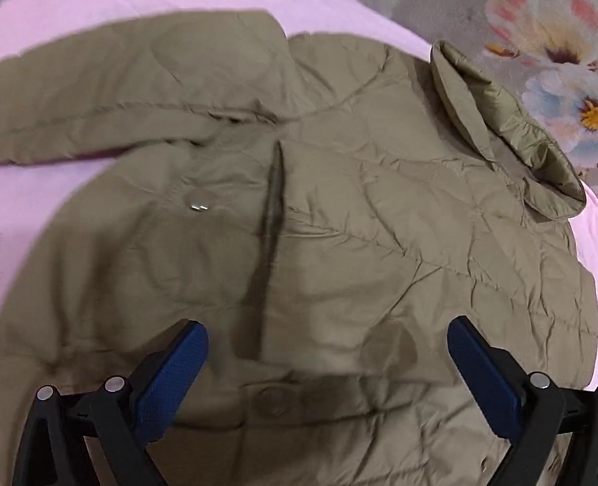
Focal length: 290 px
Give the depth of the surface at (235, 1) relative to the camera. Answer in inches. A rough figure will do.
11 inches
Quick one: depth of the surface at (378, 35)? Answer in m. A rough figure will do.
0.35 meters
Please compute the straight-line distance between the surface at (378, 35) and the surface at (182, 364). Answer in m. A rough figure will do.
0.46 meters
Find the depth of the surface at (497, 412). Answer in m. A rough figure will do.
0.06 meters
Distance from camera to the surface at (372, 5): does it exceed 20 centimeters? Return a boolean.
true
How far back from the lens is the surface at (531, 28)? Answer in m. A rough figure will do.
0.22 meters
